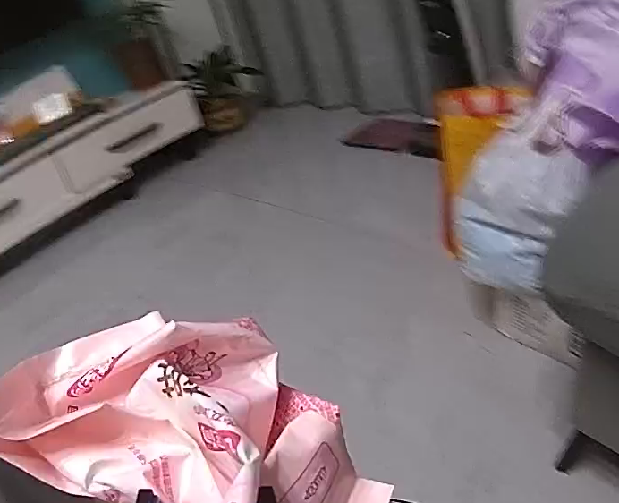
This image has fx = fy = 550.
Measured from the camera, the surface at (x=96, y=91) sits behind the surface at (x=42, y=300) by 0.56 m.
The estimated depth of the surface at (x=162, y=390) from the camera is 0.12 m.
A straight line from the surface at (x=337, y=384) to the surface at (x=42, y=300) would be 1.03 m long.
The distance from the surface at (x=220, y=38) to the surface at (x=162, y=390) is 2.60 m.
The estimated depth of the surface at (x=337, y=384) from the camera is 0.99 m.
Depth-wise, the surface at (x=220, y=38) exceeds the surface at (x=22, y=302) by 0.91 m.
